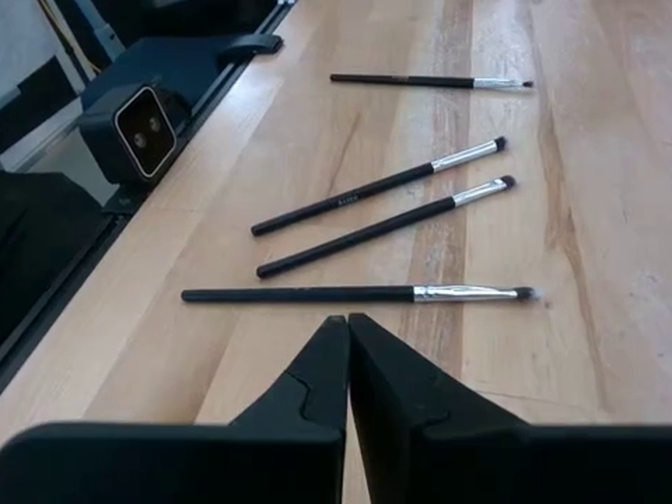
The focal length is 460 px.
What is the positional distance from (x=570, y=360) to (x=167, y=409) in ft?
0.495

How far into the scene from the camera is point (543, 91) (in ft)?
0.996

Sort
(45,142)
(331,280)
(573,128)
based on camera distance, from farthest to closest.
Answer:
(45,142) > (573,128) > (331,280)

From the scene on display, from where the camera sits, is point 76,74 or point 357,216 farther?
point 76,74

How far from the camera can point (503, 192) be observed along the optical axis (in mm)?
240

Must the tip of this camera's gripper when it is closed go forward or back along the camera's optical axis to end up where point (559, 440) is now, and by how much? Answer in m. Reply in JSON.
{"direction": "back", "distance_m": 0.073}

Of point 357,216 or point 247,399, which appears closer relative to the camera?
point 247,399

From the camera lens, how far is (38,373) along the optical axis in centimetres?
18.7

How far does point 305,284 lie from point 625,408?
0.126 metres

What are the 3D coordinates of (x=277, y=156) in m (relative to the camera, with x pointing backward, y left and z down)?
(-0.284, 0.037, -0.060)

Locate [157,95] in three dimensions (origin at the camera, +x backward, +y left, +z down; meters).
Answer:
(-0.271, 0.109, -0.095)

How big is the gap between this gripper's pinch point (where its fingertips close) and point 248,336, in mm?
92

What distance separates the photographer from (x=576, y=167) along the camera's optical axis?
9.77 inches

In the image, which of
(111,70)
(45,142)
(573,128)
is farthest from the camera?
(45,142)

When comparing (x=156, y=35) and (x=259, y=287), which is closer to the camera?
(x=259, y=287)

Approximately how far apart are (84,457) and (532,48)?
39.2cm

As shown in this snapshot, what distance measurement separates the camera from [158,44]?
3.982 ft

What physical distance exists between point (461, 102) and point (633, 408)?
0.210 meters

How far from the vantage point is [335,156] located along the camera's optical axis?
27.8 cm

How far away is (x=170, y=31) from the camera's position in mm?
1239

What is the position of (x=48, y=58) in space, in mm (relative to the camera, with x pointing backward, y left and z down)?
(-1976, 1314, -887)

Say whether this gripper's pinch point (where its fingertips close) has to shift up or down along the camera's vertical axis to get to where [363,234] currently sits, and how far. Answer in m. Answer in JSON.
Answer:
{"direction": "up", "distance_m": 0.028}

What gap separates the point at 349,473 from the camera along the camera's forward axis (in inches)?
5.87

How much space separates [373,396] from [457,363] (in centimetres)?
10.3

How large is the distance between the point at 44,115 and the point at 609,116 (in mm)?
2302

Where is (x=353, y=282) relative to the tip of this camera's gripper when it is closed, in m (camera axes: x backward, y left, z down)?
(-0.098, -0.006, -0.006)

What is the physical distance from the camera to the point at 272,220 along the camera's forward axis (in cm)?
23.6
